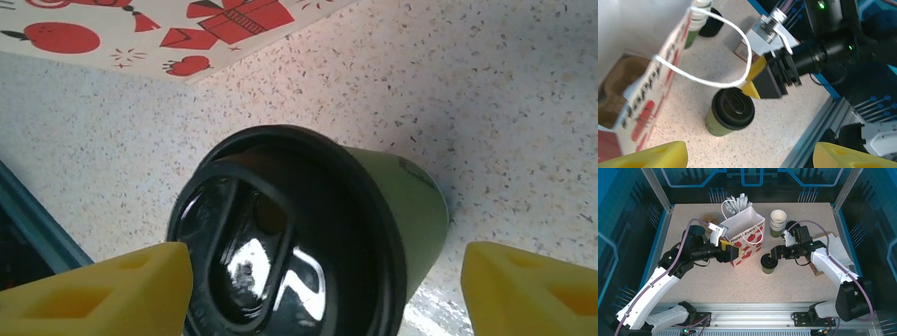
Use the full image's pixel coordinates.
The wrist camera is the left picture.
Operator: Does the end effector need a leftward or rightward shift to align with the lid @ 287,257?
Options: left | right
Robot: left
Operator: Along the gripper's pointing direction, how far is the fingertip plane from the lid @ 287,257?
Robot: 1.4cm
